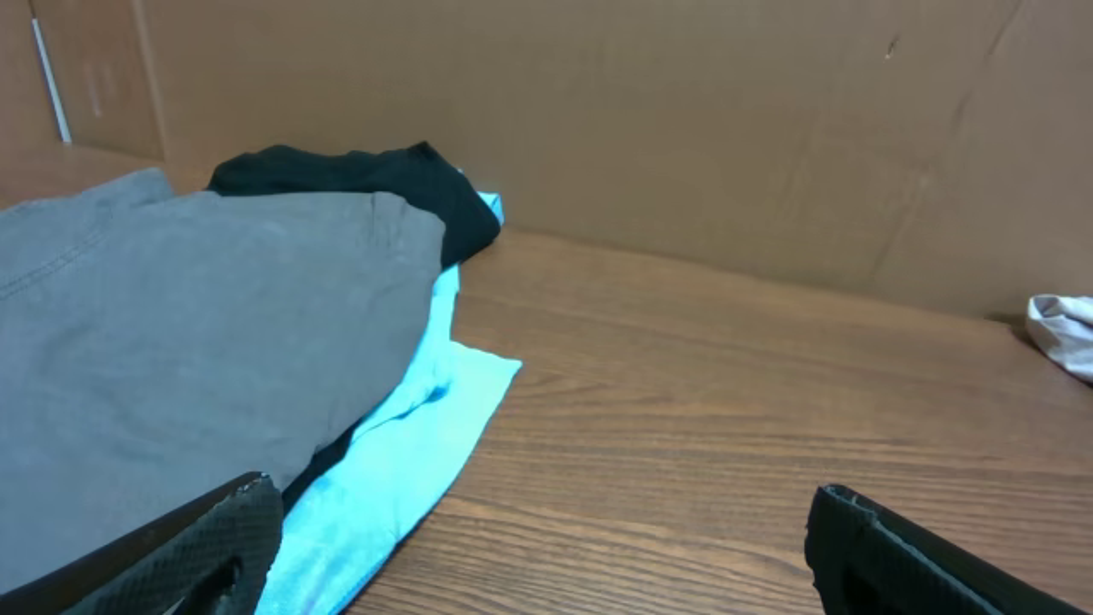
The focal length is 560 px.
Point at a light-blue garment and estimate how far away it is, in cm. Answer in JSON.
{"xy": [366, 503], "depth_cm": 25.7}
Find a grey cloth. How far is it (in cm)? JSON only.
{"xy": [214, 316], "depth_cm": 32.6}
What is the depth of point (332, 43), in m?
0.531
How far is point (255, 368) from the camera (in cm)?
29.4
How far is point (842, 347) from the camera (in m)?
0.521
